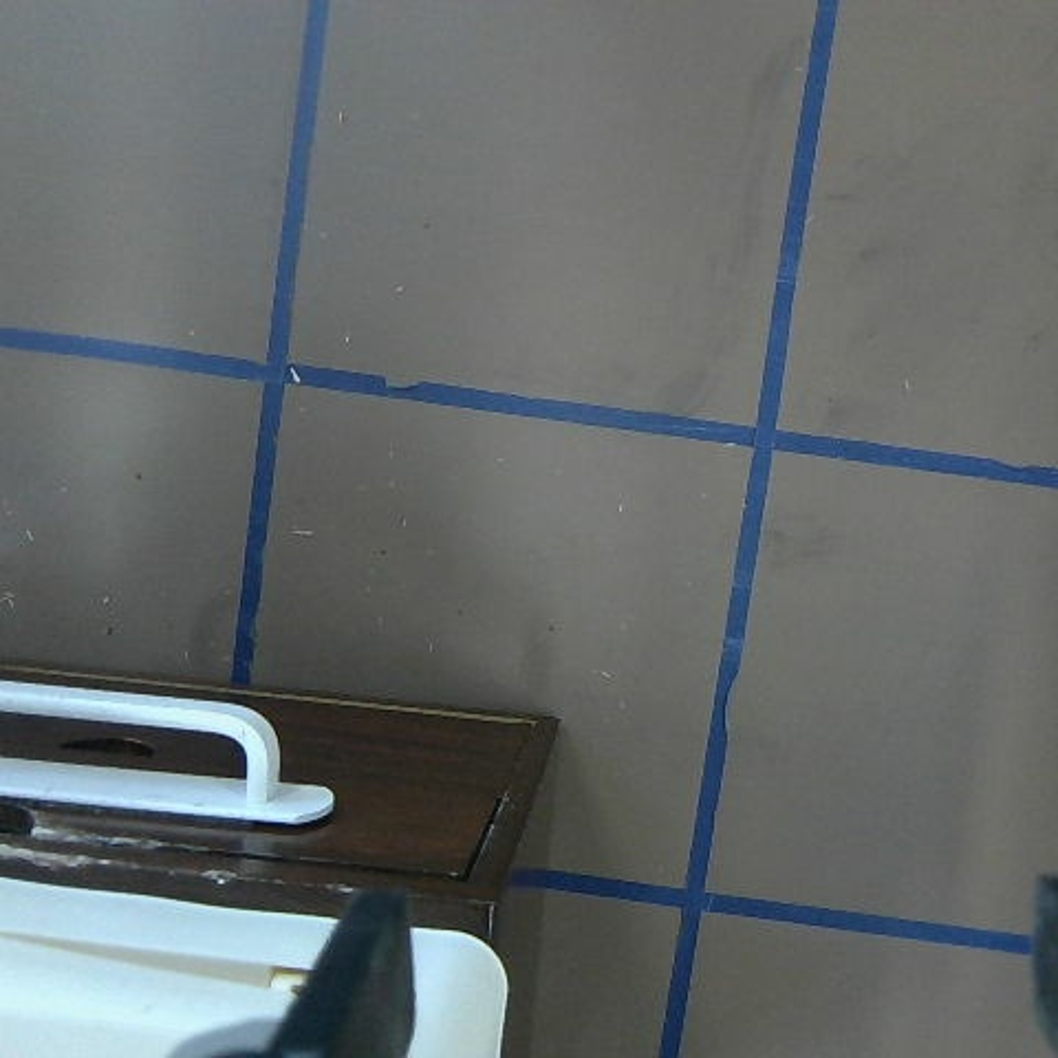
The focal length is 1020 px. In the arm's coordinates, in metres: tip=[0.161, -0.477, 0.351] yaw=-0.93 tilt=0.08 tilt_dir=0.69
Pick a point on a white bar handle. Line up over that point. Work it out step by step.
White bar handle: at (261, 799)
Going straight down, the gripper lands at: (673, 632)
Error right in the picture ≈ -0.145 m
Error up in the picture ≈ -0.035 m
Picture right, in the arm's axes = (cos(yaw), sin(yaw)) = (cos(-0.93), sin(-0.93)) = (0.598, -0.802)
Picture up, in the arm's axes = (-sin(yaw), cos(yaw)) = (0.802, 0.598)
Move = error right · picture right + error up · picture up = -0.145 · (0.598, -0.802) + (-0.035) · (0.802, 0.598) = (-0.115, 0.095) m
New position = tip + move = (0.161, -0.477) + (-0.115, 0.095) = (0.046, -0.382) m
Length of the move = √((-0.115)² + 0.095²) = 0.149 m
Already lined up (within 0.02 m)? 0.149 ≥ 0.02, so no
